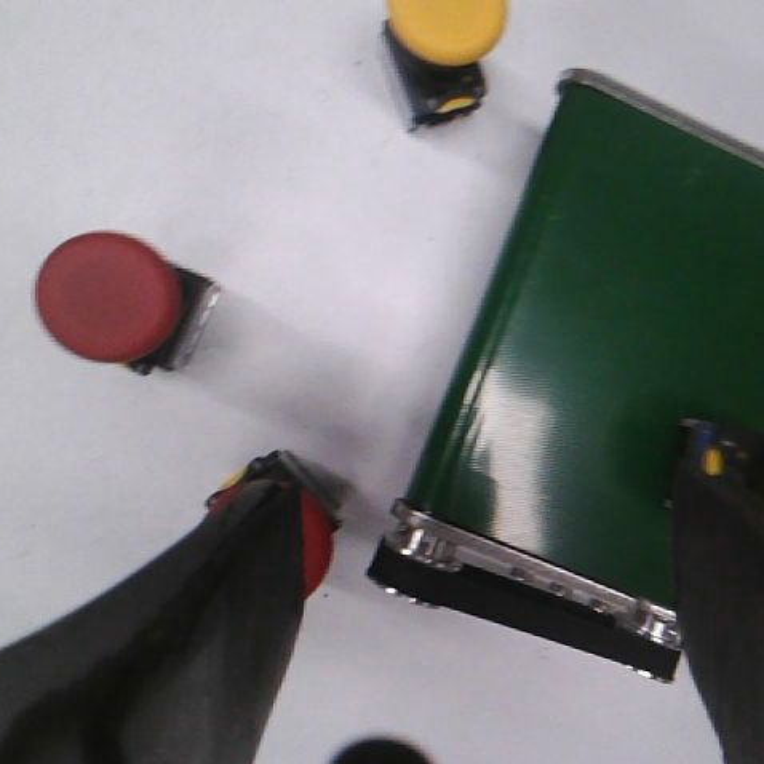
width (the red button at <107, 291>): 1.5 inches
